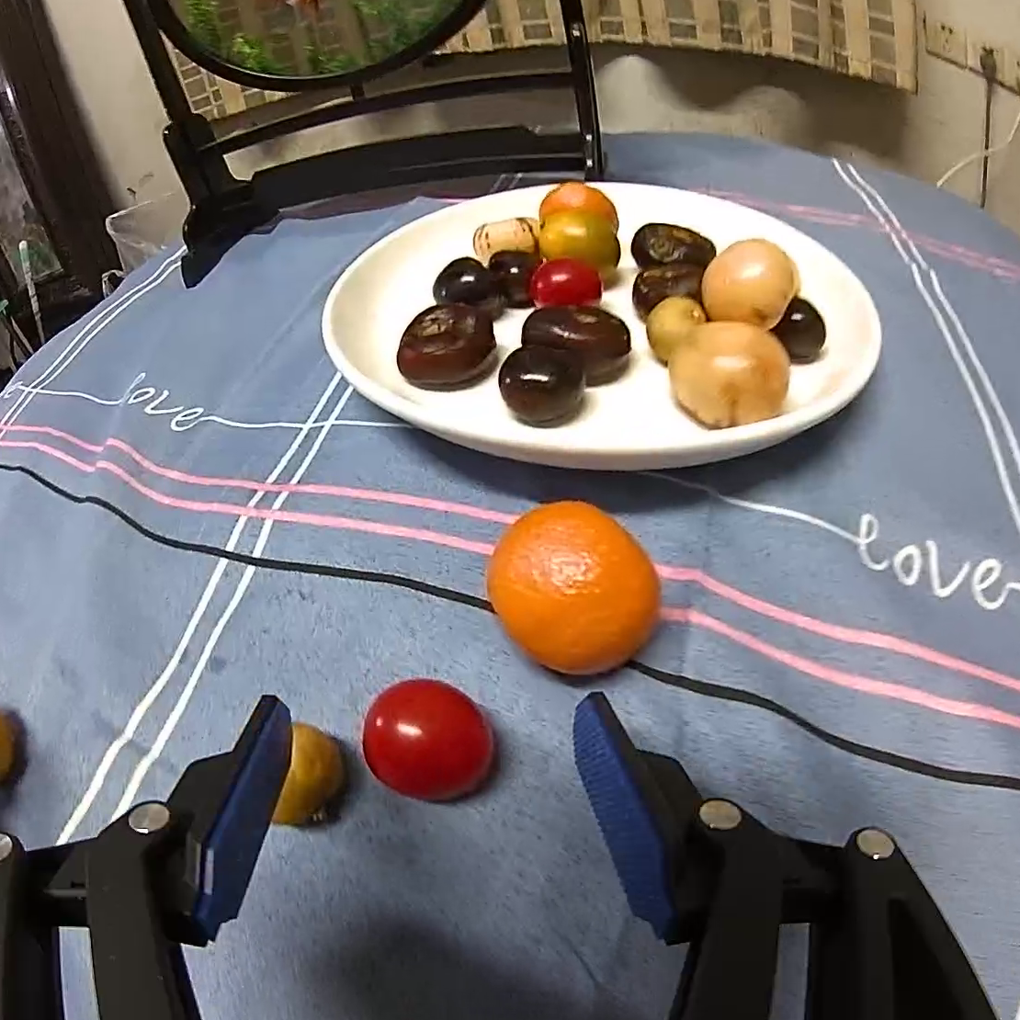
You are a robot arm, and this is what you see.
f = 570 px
### Between the yellow-green fruit seen at [317, 772] and the tan round fruit seen at [731, 369], which would max() with key set to pixel x return, the yellow-green fruit seen at [317, 772] or the tan round fruit seen at [731, 369]?
The tan round fruit.

### A person stands across from the camera looking straight at it. To that person, is the yellow-green fruit seen at [317, 772] on the left or right side of the tan round fruit seen at [731, 369]?
Right.

